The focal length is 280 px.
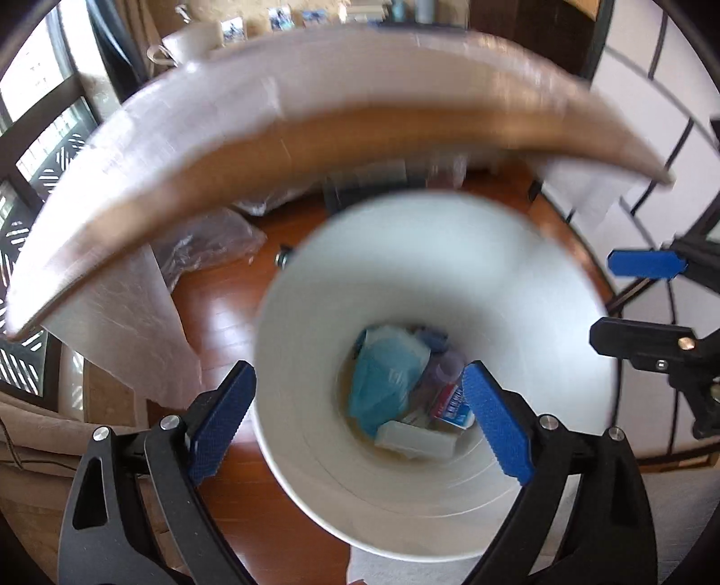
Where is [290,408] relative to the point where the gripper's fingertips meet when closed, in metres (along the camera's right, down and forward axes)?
(-0.044, 0.041, 0.038)

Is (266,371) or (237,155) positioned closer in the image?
(237,155)

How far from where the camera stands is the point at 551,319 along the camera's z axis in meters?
0.212

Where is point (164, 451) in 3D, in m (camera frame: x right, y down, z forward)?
(-0.052, 0.043, 0.052)

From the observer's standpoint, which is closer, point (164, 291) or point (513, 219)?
point (513, 219)

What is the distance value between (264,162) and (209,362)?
929mm

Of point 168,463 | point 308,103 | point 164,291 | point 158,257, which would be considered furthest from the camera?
point 158,257

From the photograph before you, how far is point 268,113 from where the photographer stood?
0.397 feet

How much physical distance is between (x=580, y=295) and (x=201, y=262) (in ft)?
2.397

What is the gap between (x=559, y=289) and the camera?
20.0 centimetres

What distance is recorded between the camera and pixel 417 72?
14.9 centimetres

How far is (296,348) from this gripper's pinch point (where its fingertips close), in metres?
0.073

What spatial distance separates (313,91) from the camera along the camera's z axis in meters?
0.132

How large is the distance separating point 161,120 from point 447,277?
28.8 centimetres

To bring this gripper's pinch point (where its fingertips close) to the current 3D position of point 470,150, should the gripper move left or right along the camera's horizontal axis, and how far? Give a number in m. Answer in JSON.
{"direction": "right", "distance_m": 0.051}

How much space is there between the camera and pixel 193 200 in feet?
0.298

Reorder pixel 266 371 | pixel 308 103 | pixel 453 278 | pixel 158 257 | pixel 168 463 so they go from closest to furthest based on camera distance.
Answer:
pixel 168 463
pixel 308 103
pixel 266 371
pixel 453 278
pixel 158 257

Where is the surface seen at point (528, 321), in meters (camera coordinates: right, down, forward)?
(0.167, 0.028, 0.234)

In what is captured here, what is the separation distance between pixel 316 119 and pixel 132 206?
0.098 m

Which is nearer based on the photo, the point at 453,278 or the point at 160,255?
the point at 453,278

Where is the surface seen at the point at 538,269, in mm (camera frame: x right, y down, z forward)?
(163, -22, 210)

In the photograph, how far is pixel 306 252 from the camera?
19.0 centimetres

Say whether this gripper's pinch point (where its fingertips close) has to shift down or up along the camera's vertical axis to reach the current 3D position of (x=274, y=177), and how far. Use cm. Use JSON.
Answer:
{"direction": "up", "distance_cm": 7.9}

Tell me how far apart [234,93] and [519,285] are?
290 millimetres

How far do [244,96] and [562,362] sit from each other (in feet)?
1.105

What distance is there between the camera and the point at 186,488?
0.140 ft

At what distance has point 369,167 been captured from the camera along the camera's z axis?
0.102 metres
